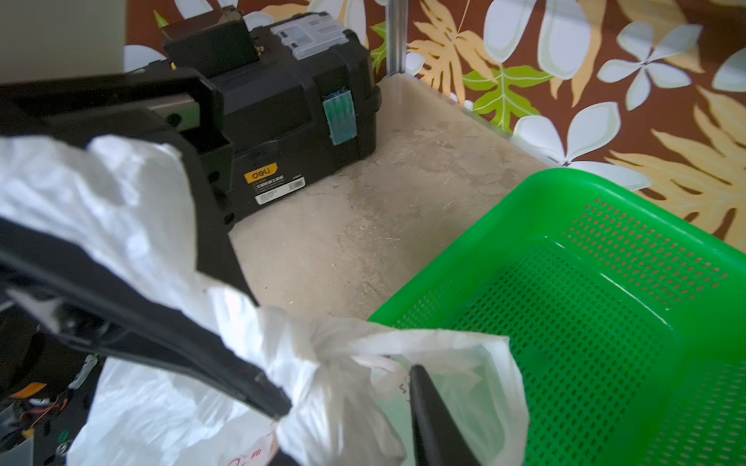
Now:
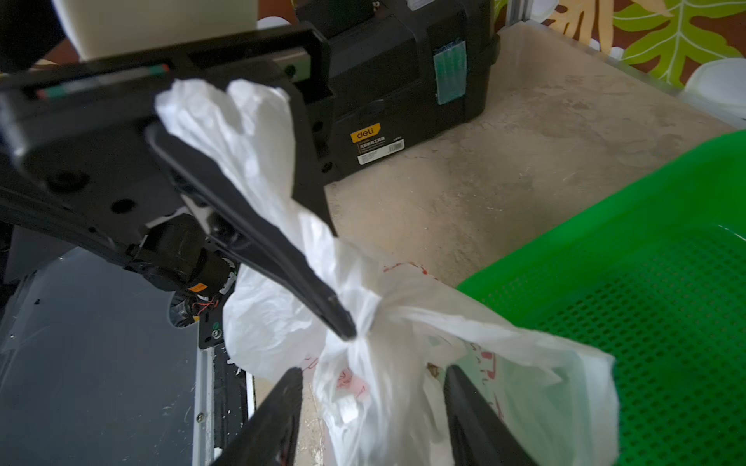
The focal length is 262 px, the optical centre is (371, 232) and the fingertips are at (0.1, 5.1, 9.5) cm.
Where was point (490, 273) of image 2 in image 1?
[398, 300]
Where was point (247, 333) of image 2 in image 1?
[116, 463]
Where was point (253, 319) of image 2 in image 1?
[126, 439]
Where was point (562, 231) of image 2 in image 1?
[450, 252]
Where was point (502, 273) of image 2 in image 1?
[409, 297]
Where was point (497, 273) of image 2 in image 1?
[405, 299]
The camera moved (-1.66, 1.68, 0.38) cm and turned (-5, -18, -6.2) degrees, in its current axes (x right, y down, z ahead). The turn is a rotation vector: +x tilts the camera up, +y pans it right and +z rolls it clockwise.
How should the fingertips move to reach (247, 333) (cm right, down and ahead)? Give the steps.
Same point in image 1: (116, 463)
Lens distortion: small, but non-square pixels can throw off triangulation
Depth: about 13.7 cm
Right of the camera: about -6.5 cm
Down from the camera: about 4.9 cm
From the fingertips = (right, down, depth) - fingertips = (-6.5, 4.9, 13.7) - (0.1, 5.1, 9.5) = (-6.6, -0.2, 4.2) cm
Between the fingers? no
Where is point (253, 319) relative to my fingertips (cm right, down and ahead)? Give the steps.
Same point in image 1: (126, 439)
Lens distortion: small, but non-square pixels can throw off triangulation
Depth: about 13.5 cm
Right of the camera: about -6.1 cm
Down from the camera: about 4.2 cm
From the fingertips = (right, down, depth) - fingertips = (-6.1, 4.2, 13.5) - (0.1, 5.1, 9.5) = (-6.2, -0.9, 4.0) cm
Between the fingers? no
